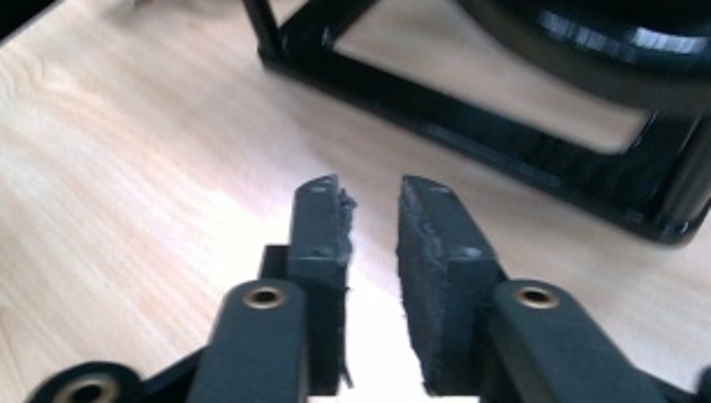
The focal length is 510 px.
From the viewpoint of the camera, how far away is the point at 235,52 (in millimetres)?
359

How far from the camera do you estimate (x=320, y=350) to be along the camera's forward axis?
3.18 inches

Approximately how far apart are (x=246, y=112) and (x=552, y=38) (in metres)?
0.210

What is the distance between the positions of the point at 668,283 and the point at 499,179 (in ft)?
0.277

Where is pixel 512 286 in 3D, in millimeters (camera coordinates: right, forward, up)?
(23, 76, -13)

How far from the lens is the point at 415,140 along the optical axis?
0.283 metres

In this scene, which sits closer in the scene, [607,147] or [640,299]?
[640,299]

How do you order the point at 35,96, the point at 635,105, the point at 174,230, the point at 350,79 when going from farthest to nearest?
the point at 35,96 > the point at 350,79 > the point at 174,230 > the point at 635,105

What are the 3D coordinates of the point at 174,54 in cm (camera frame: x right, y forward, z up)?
(-13.7, 37.3, 11.2)

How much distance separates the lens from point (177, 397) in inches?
2.48

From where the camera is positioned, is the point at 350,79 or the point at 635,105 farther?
the point at 350,79

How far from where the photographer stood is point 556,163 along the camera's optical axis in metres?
0.243

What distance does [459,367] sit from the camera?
8.3 centimetres

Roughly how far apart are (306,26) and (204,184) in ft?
0.422

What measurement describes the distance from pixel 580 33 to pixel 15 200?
1.124ft

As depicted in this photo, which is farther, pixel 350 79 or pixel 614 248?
pixel 350 79

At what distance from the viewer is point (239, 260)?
262mm

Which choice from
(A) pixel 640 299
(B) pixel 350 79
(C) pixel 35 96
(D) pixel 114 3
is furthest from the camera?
(D) pixel 114 3

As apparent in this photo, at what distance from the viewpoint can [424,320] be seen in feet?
0.290

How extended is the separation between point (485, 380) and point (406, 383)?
14.2 cm

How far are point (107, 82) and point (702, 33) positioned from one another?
368 millimetres

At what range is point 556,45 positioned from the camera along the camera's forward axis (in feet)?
0.515

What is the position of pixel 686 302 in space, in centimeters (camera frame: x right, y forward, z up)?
(13.3, 20.9, -4.1)
